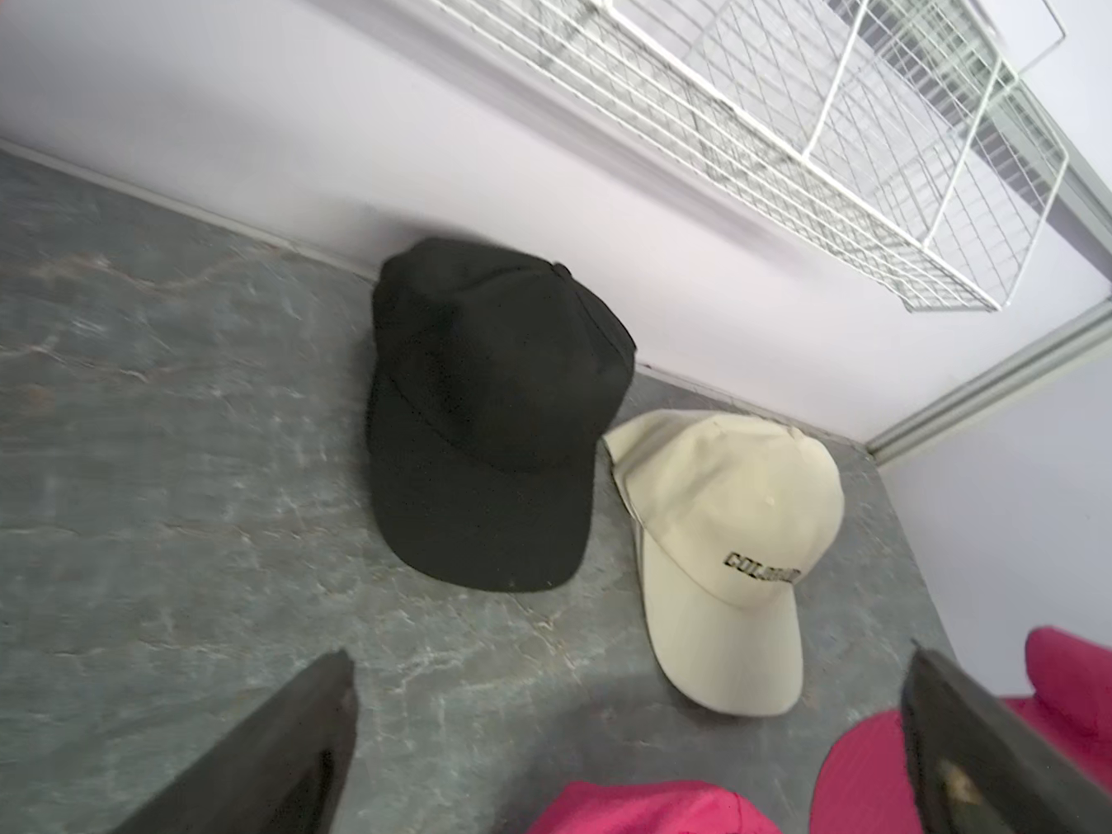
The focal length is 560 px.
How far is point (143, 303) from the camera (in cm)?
35.0
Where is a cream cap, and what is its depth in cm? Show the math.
Location: (725, 533)
Opposite edges: (639, 580), (836, 535)
Size in pixels = √((836 − 639)² + (580 − 535)²) = 202 px
Physical size ≈ 17.3 cm
Depth = focal length × physical size / size in pixels = 560 × 17.3 / 202 = 48.0 cm
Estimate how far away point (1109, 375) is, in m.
0.682
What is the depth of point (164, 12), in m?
0.341
